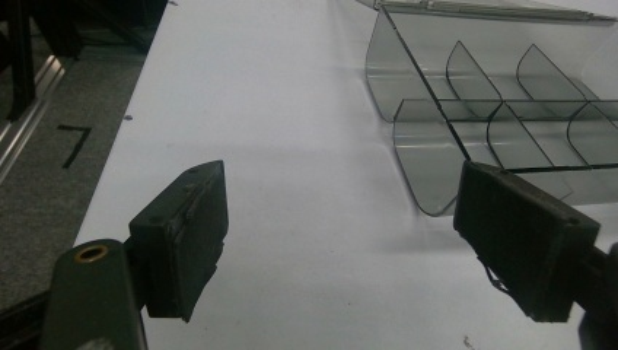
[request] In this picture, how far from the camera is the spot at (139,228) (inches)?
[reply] 2.4 inches.
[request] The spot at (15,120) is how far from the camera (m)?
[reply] 1.002 metres.
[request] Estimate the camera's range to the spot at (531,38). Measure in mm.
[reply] 218 millimetres.
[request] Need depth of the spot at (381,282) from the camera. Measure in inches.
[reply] 5.2 inches.
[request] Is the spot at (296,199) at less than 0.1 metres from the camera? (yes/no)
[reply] No.
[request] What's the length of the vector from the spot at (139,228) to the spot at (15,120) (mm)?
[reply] 1317 millimetres.
